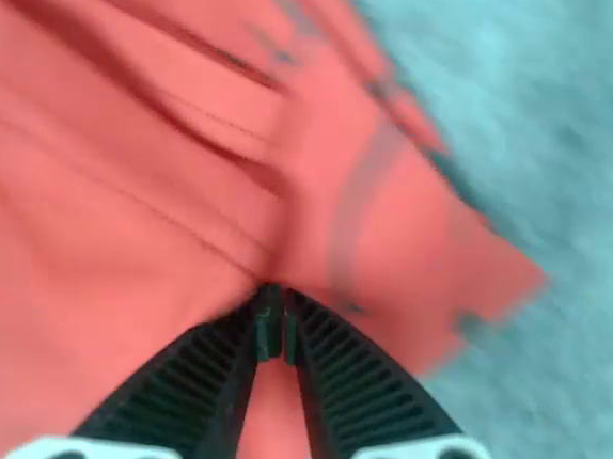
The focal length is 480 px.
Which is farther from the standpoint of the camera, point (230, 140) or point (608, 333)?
point (608, 333)

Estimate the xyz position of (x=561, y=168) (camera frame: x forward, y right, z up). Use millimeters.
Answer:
(139, 73, 18)

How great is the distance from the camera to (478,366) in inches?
6.14

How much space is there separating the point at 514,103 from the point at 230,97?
77 millimetres

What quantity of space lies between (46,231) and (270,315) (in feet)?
0.212

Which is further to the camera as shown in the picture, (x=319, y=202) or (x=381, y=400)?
(x=319, y=202)

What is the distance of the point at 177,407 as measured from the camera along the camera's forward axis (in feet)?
0.287

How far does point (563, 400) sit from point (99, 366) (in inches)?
5.79

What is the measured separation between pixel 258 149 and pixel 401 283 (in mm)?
53

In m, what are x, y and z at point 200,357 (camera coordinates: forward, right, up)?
(0.100, -0.022, -0.026)

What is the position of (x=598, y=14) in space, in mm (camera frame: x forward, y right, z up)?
(128, 77, 57)

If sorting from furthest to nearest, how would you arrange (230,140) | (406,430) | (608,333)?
1. (608,333)
2. (230,140)
3. (406,430)

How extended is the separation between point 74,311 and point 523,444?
150 mm

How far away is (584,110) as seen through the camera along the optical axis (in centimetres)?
13.5

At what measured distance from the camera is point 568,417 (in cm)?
16.5

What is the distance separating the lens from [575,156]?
0.139 meters

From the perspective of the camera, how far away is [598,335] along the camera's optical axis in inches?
6.14

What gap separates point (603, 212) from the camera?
14.4 centimetres

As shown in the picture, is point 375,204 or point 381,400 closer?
point 381,400

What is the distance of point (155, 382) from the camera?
9.1 centimetres

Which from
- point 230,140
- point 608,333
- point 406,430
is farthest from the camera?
point 608,333

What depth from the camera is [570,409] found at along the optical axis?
0.538ft

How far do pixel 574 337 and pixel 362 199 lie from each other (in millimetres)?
86
